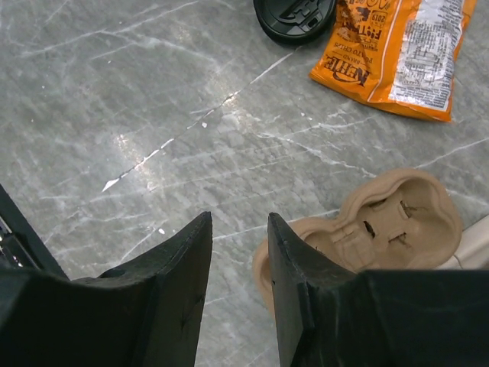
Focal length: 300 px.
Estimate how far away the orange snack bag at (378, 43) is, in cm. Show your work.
Real size ≈ 13.5 cm
Edges: (332, 33), (454, 61)
Apparent size = √((454 - 332)² + (61 - 33)²) = 125 px
Depth = focal length · real size / apparent size = 300 · 13.5 / 125 = 32.4 cm
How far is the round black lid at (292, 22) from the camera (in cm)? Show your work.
Real size ≈ 7.7 cm
Edges: (260, 22), (328, 22)
Apparent size = 328 - 260 = 68 px
Depth = focal length · real size / apparent size = 300 · 7.7 / 68 = 34.0 cm
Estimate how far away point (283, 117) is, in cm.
37.0
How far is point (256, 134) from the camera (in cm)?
37.1
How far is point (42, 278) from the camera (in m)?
0.036
